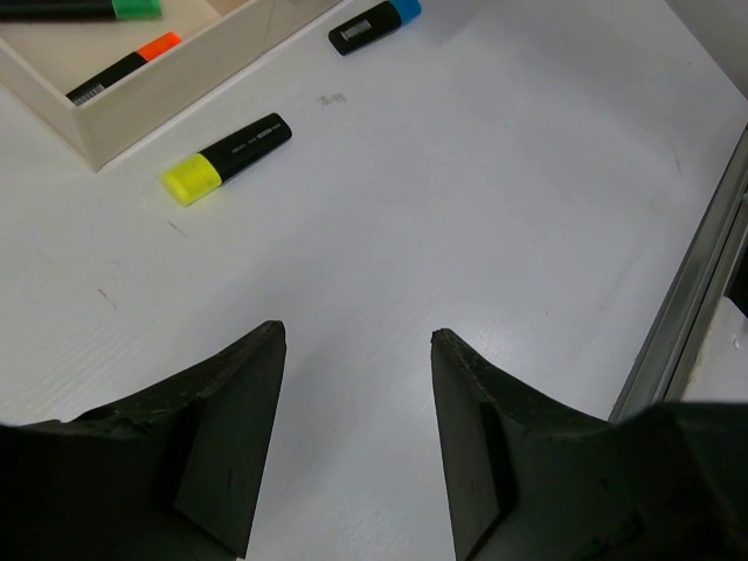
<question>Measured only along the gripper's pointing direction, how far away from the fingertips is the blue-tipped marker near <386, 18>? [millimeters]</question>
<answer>About 379 millimeters along the axis.</answer>
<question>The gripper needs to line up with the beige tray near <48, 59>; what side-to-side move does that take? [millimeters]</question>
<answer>219 millimeters left, more or less.</answer>
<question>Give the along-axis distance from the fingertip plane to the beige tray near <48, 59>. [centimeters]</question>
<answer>Roughly 23.3 centimeters ahead of the tips.</answer>
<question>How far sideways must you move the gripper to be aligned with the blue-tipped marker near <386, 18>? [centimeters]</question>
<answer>That's 1.4 centimeters right.</answer>
